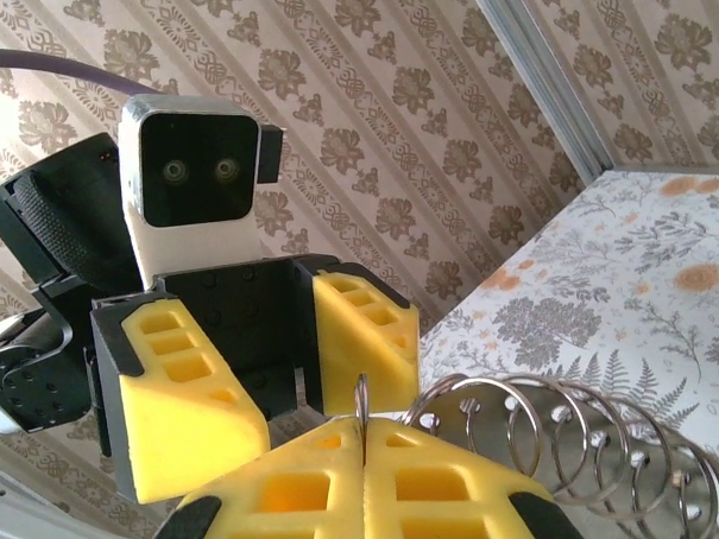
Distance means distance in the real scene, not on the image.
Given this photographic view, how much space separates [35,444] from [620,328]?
801 millimetres

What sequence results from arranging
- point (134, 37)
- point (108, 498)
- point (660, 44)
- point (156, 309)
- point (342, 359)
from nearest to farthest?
point (156, 309) < point (342, 359) < point (660, 44) < point (134, 37) < point (108, 498)

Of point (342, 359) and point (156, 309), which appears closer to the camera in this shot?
point (156, 309)

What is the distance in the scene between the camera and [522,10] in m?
0.676

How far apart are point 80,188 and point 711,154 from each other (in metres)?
0.717

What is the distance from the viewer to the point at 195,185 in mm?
167

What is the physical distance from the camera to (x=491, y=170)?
2.486 feet

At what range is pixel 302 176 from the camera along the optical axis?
2.253 feet

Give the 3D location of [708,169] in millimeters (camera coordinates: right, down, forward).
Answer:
(452, -130, 594)

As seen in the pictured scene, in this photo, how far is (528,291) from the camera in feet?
2.082

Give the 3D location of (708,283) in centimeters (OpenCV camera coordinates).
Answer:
(34.6, 1.3, 45.6)

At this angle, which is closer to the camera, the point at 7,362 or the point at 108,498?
the point at 7,362

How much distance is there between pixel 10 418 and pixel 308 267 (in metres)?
0.207

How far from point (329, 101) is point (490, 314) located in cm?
38.2

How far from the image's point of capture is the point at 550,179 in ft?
2.583

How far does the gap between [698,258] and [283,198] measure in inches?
20.49

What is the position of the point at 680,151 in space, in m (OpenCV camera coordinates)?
(0.447, -0.165, 0.639)

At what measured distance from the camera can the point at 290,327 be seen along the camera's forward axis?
0.198 m

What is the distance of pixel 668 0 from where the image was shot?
0.503 meters

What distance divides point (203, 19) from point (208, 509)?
684 mm

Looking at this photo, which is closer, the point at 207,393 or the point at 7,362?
the point at 207,393

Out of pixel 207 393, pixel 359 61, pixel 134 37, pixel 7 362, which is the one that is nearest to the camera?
pixel 207 393

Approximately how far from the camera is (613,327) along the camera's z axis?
1.616 feet
